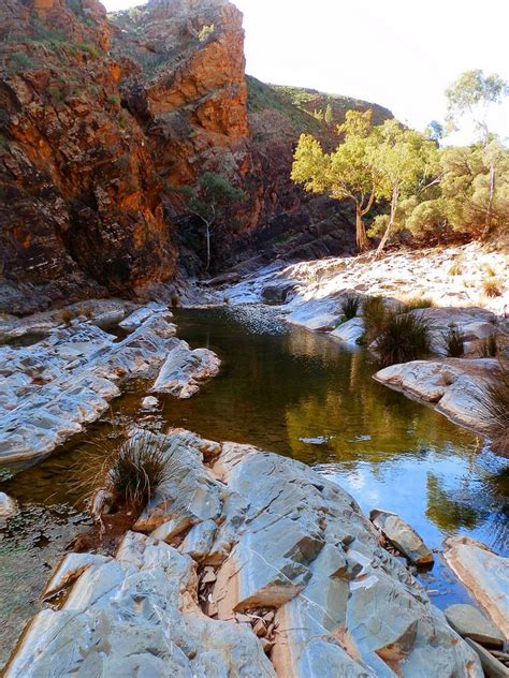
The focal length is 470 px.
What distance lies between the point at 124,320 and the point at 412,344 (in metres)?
12.1

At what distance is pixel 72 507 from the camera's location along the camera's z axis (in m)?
4.59

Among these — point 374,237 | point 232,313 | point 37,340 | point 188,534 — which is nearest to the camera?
point 188,534

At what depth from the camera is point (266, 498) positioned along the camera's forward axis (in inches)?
166

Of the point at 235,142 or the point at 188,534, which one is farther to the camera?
the point at 235,142

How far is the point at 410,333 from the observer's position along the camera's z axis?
1171cm

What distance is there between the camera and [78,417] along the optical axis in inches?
278

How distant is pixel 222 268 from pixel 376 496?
115ft

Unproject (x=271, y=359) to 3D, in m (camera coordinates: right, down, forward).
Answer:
(0.44, 0.55, 12.48)

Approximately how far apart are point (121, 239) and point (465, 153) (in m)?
20.3

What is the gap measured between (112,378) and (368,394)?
17.1 feet

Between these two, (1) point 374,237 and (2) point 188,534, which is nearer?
(2) point 188,534

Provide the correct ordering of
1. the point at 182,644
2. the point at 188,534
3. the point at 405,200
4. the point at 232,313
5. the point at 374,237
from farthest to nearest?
the point at 374,237
the point at 405,200
the point at 232,313
the point at 188,534
the point at 182,644

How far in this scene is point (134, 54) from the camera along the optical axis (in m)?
45.8

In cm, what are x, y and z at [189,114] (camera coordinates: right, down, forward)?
(-574, -1986, 4159)

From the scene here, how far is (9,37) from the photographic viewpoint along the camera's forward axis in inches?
870

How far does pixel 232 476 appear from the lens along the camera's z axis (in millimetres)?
4855

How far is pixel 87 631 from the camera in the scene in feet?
8.18

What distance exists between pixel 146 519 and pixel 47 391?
455cm

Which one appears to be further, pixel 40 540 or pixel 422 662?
pixel 40 540

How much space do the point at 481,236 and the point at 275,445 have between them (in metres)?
21.5

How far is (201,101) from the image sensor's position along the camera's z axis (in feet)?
137

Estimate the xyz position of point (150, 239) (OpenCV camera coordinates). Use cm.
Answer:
(-577, -553, 2625)
